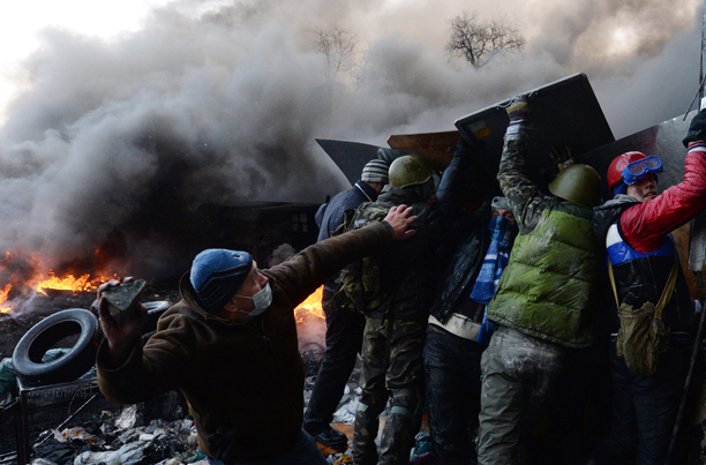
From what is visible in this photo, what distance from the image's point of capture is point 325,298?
4185mm

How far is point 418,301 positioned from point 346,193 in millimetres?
1314

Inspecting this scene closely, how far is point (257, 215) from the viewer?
488 inches

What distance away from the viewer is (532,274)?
2464mm

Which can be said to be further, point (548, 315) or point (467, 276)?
point (467, 276)

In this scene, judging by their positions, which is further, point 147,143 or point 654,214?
point 147,143

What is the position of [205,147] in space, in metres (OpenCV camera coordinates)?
(-4.29, -2.50, 13.80)

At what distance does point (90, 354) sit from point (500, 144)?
4.16 m

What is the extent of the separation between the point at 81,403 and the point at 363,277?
10.7ft

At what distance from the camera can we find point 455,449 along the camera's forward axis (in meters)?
2.85

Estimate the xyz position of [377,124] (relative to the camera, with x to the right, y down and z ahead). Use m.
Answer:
(0.78, -3.36, 14.42)

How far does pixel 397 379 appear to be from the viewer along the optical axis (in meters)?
3.04

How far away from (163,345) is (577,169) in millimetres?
2286

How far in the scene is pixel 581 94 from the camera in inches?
109

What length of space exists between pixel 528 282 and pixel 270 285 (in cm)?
136

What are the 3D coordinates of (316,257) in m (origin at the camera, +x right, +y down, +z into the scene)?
(-0.19, 0.14, 2.50)

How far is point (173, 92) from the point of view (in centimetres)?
1465

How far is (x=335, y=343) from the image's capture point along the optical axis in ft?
12.9

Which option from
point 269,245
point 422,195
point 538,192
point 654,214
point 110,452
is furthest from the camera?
point 269,245

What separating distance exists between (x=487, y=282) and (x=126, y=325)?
6.56 feet

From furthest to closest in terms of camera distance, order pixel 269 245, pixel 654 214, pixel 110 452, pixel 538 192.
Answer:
pixel 269 245 → pixel 110 452 → pixel 538 192 → pixel 654 214

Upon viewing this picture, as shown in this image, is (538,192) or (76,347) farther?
(76,347)

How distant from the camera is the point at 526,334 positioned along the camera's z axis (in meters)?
2.45
